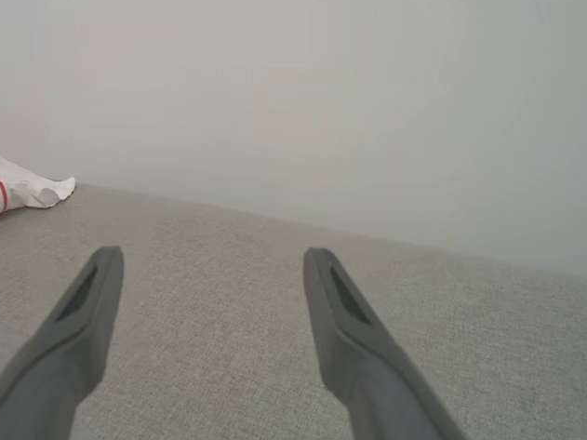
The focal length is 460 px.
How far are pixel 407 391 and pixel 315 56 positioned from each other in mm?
499

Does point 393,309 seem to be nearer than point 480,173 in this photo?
Yes

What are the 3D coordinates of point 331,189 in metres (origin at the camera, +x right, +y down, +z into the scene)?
(0.048, -0.039, 0.608)

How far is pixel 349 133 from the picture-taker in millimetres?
565

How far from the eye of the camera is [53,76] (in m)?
0.625

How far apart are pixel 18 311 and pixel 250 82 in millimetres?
375

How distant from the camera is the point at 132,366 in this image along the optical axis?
0.276 metres

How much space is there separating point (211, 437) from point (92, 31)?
545 millimetres

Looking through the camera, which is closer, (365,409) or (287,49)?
(365,409)

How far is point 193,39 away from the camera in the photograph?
0.550 m

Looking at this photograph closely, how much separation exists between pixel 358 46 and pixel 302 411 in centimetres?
39.3

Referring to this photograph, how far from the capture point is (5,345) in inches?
11.15

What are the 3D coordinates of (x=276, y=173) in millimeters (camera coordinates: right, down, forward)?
(-22, -61, 617)

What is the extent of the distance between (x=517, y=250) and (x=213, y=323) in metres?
0.418

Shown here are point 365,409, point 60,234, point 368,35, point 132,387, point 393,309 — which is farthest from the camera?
point 368,35

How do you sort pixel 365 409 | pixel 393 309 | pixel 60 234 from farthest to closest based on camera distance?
1. pixel 60 234
2. pixel 393 309
3. pixel 365 409

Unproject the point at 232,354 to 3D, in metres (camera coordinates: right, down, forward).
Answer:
(-0.038, 0.083, 0.289)

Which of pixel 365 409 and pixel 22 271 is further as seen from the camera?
pixel 22 271

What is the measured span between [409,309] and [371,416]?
269 mm

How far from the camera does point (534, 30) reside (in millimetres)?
472

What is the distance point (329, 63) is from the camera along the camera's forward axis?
0.530 m

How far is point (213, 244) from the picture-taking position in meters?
0.404

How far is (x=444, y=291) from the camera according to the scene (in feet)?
1.181
